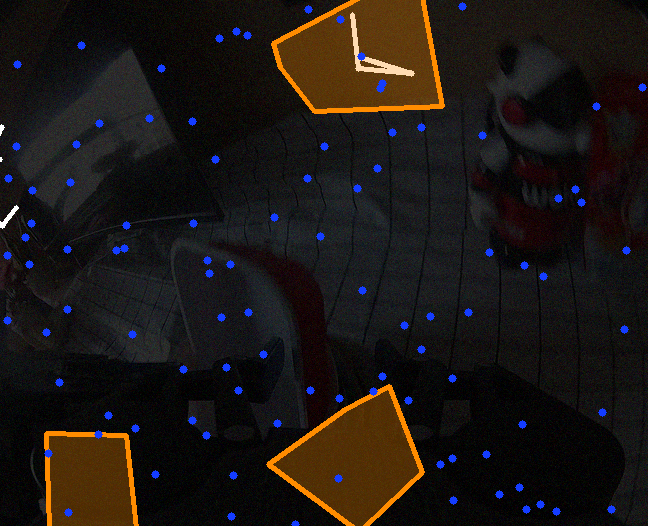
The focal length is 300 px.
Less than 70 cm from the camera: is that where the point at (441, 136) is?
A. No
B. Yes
B
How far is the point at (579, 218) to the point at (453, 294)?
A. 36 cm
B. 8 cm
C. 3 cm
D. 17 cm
D
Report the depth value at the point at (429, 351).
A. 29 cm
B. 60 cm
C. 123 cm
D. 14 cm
A
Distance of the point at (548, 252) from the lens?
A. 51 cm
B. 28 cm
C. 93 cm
B
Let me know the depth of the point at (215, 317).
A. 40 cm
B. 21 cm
B
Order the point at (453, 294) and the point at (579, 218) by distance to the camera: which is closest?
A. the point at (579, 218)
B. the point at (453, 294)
A
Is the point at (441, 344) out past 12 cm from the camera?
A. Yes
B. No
A
